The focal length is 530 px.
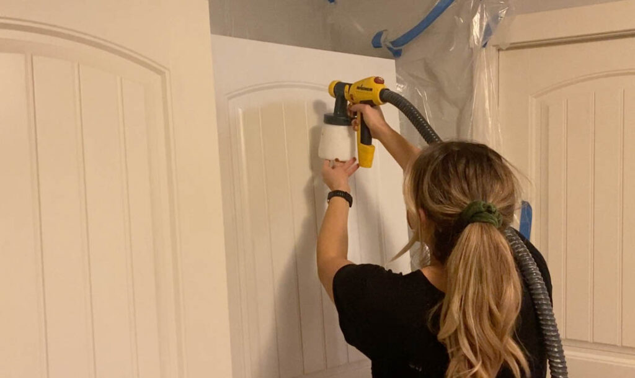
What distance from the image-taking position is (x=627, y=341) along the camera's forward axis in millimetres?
1554

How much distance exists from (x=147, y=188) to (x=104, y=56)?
0.21m

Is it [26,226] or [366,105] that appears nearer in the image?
[26,226]

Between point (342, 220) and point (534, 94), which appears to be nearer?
point (342, 220)

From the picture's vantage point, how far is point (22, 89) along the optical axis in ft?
2.37

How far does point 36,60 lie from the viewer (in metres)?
0.73

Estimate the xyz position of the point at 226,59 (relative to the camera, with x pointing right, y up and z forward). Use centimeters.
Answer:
(-19, 27, 111)

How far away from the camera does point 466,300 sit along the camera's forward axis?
2.69 feet

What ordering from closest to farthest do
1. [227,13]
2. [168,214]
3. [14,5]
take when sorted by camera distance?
1. [14,5]
2. [168,214]
3. [227,13]

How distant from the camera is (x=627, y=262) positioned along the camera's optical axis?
154cm

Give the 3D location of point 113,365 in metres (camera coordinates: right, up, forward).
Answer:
(-0.31, -0.27, 0.81)

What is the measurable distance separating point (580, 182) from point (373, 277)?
0.99 meters

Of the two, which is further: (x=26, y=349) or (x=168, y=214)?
(x=168, y=214)

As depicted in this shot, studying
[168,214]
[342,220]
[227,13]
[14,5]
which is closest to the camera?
[14,5]

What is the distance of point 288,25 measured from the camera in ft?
5.61

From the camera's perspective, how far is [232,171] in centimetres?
112

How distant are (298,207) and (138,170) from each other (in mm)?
478

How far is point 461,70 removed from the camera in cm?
162

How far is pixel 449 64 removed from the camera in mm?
1633

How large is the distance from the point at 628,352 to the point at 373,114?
3.59ft

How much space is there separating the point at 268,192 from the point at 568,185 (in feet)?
3.19

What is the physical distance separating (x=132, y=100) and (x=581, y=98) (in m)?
1.32

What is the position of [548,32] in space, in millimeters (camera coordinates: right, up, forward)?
(673, 455, 1541)
